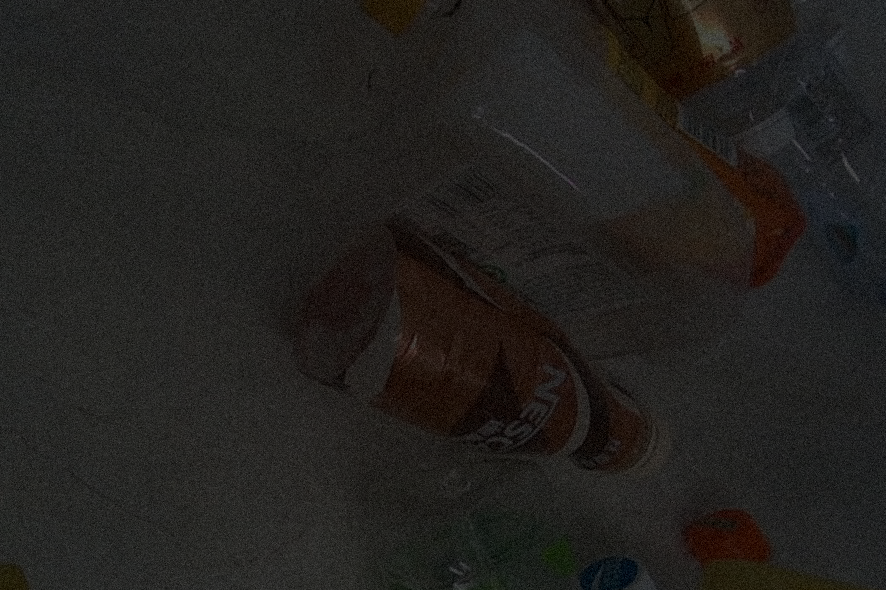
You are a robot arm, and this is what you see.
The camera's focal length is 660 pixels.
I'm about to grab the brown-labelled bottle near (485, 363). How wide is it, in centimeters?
4.9 cm.
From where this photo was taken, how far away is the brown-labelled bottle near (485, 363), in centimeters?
20.1 cm.
